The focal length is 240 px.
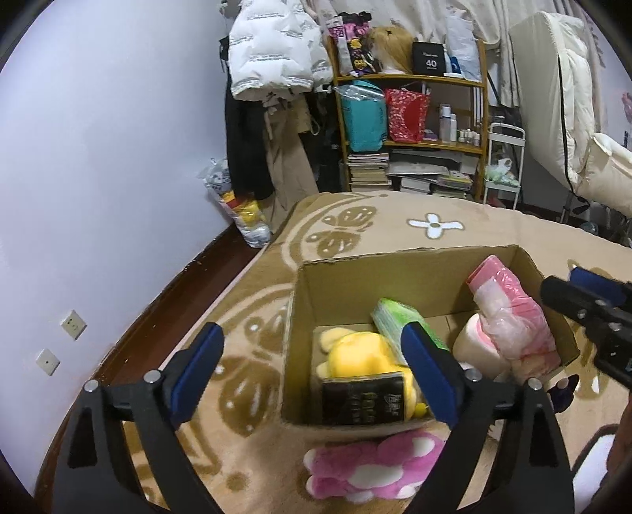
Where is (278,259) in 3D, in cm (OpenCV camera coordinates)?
(-6.2, 0.3, 43.8)

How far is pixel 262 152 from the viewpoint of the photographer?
0.96 meters

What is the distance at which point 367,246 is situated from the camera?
396 mm

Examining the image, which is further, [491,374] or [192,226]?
[192,226]

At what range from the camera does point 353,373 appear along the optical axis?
191mm

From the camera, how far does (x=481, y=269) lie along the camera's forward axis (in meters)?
0.20

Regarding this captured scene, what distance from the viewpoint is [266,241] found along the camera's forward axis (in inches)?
48.55

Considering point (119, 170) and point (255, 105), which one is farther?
point (255, 105)

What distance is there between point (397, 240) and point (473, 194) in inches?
37.42

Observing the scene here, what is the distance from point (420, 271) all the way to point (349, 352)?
0.341ft

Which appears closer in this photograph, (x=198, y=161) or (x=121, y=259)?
(x=121, y=259)

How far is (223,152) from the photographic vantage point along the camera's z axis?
110.3 centimetres

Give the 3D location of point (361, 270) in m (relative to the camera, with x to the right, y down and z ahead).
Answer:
(0.045, 0.011, 0.224)

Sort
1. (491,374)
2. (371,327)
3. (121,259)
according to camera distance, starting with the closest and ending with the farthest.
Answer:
(491,374)
(371,327)
(121,259)

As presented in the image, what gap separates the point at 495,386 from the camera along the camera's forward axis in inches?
2.19

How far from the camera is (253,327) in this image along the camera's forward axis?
317mm

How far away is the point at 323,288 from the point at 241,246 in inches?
45.43

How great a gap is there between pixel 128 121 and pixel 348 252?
0.95m

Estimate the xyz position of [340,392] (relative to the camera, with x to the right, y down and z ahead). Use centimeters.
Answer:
(2.1, 10.2, 16.5)

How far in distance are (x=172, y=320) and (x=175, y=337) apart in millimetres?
100

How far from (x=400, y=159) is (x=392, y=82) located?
0.38 meters

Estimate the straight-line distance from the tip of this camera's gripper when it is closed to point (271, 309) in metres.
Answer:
0.22

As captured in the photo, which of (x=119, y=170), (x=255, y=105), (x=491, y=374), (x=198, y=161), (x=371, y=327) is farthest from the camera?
(x=198, y=161)

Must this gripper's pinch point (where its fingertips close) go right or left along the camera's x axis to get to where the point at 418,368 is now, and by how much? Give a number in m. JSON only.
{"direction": "right", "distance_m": 0.043}

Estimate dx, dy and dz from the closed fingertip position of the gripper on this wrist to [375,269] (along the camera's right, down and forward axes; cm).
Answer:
(6.0, -2.4, 9.3)

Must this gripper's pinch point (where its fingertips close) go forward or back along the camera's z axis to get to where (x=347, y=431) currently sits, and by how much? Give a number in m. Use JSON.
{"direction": "back", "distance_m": 0.021}

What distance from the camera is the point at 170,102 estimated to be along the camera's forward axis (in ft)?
2.48
